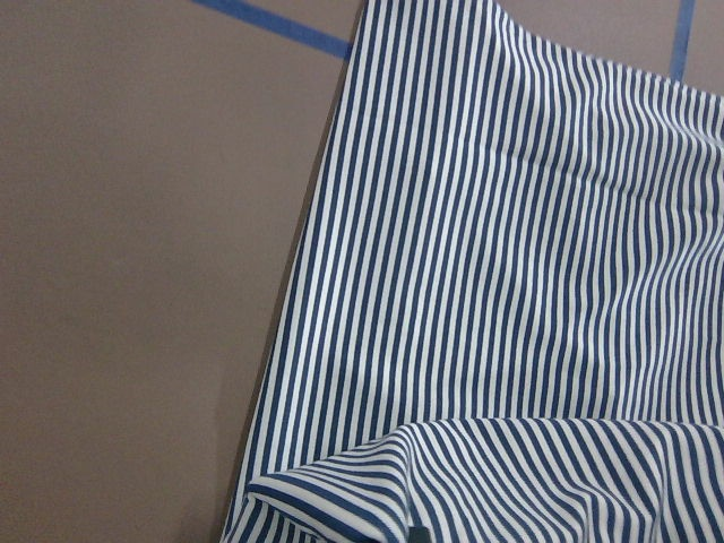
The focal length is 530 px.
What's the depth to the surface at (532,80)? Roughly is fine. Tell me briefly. Close to 29 cm.
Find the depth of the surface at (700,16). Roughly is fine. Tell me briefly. Somewhere near 32 cm.
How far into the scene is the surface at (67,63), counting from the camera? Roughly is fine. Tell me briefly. Roughly 25 cm from the viewpoint.
